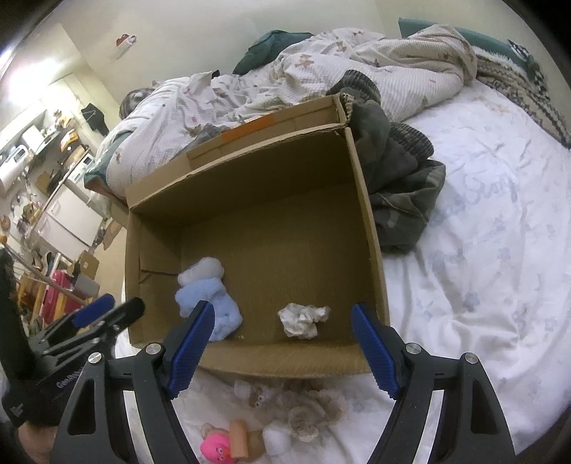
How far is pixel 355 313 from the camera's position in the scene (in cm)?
10.5

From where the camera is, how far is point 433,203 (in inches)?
8.22

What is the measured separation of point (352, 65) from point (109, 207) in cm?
96.9

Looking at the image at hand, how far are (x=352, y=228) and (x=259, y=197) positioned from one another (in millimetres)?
118

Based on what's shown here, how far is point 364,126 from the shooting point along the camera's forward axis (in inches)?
7.90

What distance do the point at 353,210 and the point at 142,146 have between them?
0.541 m

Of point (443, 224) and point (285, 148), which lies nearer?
point (285, 148)

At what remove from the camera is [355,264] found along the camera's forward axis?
0.745 feet

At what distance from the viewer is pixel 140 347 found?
20.1 centimetres

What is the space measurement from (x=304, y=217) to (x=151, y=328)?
249mm

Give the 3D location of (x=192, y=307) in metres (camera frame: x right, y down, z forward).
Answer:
(-0.111, 0.073, 0.244)

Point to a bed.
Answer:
[481,221]

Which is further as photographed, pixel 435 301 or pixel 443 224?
pixel 443 224

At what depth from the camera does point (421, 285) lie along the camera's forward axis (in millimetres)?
212

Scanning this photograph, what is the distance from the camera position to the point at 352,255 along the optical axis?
0.755ft

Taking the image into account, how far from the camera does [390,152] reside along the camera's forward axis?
21.7cm

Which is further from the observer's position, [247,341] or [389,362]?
[247,341]

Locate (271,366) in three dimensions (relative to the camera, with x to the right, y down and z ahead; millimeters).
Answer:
(-10, 95, 157)
